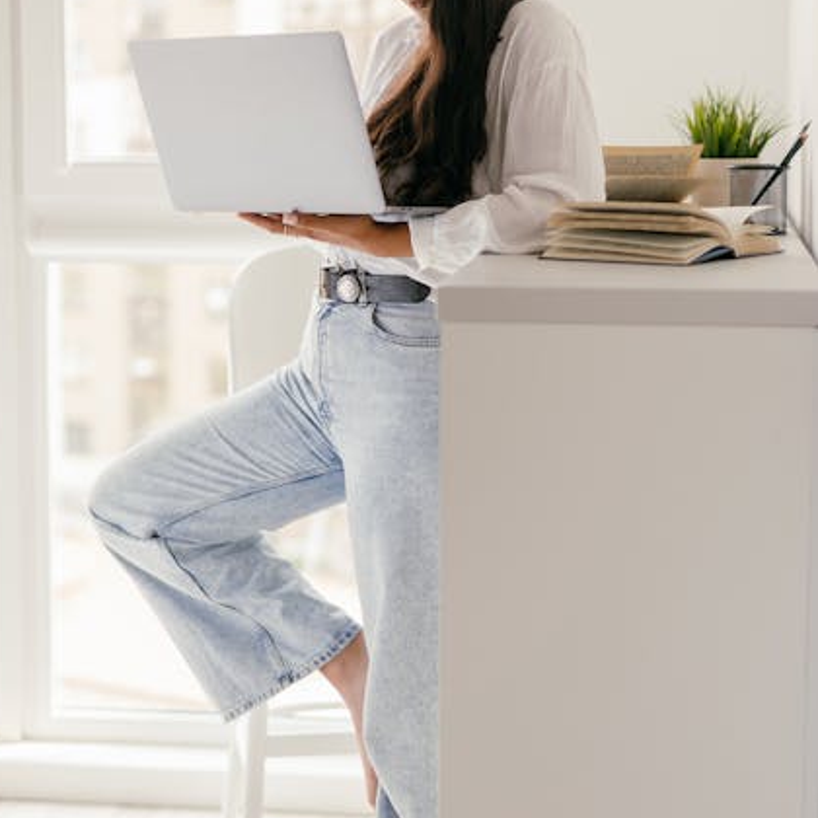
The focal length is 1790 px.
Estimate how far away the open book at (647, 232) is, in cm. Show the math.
Edges: (547, 229), (782, 238)
Real size ≈ 21.5 cm
Size in the image = √((782 − 547)² + (238 − 229)²) = 235 px
Distance from the camera = focal length × real size ÷ size in the image = 1790 × 21.5 ÷ 235 = 163.8 cm
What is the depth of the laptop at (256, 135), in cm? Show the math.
Edges: (130, 47), (384, 210)
Real size ≈ 30.7 cm
Size in the image = √((384 − 130)² + (210 − 47)²) = 302 px
Distance from the camera = focal length × real size ÷ size in the image = 1790 × 30.7 ÷ 302 = 182.0 cm
